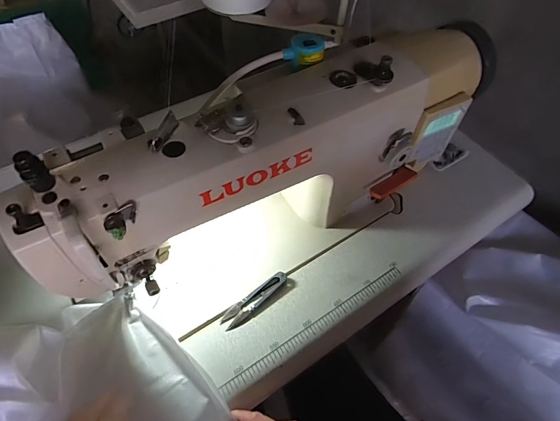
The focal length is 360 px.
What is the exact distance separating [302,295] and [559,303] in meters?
0.585

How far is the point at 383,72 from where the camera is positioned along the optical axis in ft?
1.250

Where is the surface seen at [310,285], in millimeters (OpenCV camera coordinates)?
(42, 104, 496)

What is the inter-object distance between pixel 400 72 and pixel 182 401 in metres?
0.450

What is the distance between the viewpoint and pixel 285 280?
1.617 ft

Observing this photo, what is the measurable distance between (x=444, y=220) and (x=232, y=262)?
0.345 meters

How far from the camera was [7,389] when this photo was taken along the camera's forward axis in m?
0.351

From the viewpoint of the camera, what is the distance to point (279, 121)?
35.7 cm

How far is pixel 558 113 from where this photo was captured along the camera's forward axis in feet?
2.506

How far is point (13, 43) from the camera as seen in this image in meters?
1.441

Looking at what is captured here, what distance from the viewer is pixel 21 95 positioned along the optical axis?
53.66 inches

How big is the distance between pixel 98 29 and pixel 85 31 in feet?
0.850

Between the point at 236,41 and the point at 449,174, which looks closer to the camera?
the point at 449,174

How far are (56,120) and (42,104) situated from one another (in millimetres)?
72

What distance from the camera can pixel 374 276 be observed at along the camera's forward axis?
51.0 centimetres

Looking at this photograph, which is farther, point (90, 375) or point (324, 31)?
point (324, 31)

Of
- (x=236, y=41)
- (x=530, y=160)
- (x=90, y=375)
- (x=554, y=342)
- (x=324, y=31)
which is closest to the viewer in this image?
(x=90, y=375)

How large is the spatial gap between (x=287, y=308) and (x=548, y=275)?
1.937ft

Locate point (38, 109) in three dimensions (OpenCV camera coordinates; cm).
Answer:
(-93.7, -39.3, 139.1)

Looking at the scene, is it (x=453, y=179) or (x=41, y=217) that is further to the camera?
(x=453, y=179)

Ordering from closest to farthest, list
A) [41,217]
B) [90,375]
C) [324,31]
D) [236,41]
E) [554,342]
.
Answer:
1. [41,217]
2. [90,375]
3. [554,342]
4. [324,31]
5. [236,41]

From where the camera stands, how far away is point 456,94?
0.483 m

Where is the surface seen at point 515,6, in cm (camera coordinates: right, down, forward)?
(45.5, -39.4, 68.3)
